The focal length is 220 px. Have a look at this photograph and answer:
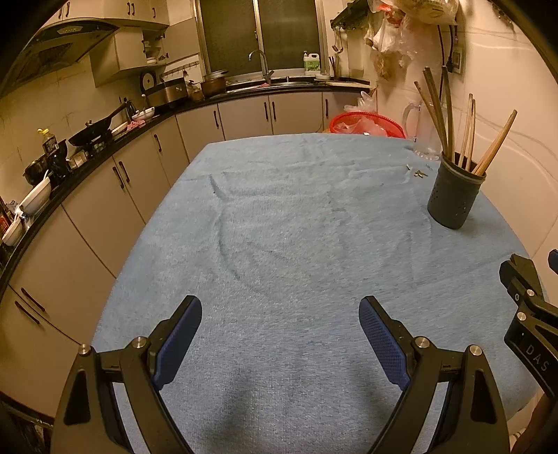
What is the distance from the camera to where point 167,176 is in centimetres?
129.6

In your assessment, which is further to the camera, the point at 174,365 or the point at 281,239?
the point at 281,239

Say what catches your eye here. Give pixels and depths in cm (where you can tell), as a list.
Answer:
- clear jug (419, 122)
- red basket (366, 126): 68.1 cm

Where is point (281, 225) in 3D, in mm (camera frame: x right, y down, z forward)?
(4, -19, 287)

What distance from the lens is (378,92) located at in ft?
3.236

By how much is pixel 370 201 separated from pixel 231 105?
1379 millimetres

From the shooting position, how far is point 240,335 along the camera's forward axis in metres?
0.184

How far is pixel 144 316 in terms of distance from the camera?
0.650 feet

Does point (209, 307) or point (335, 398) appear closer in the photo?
point (335, 398)

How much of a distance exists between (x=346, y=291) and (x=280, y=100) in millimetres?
1431

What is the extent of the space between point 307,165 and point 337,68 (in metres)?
1.707

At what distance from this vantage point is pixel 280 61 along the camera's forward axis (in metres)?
1.465

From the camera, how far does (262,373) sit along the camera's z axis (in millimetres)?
156

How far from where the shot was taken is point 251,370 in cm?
15.9

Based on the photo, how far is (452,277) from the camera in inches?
7.75

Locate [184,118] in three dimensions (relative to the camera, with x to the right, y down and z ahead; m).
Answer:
(-0.702, -0.904, 1.310)

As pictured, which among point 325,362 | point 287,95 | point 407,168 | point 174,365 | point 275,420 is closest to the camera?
point 174,365

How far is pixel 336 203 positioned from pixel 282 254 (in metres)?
0.125
